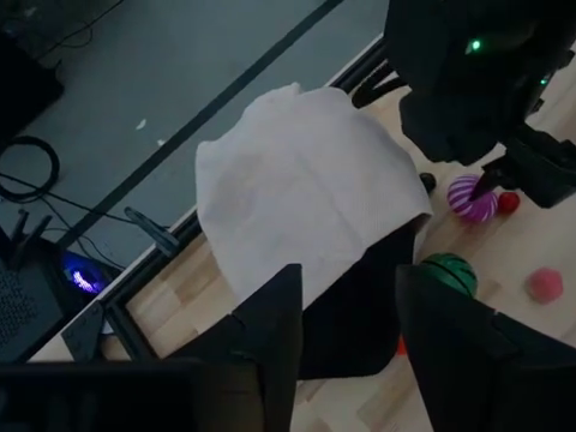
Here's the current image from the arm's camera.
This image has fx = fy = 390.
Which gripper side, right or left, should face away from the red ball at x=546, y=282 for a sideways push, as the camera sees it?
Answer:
left
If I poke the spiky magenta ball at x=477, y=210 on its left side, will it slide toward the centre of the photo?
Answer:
no
